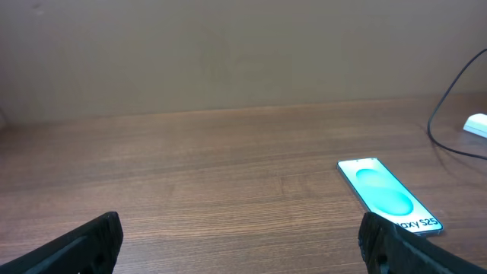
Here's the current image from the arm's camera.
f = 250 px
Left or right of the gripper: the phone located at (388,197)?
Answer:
right
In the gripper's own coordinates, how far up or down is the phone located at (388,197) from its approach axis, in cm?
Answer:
14.0 down
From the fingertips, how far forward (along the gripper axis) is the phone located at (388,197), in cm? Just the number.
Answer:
18.5
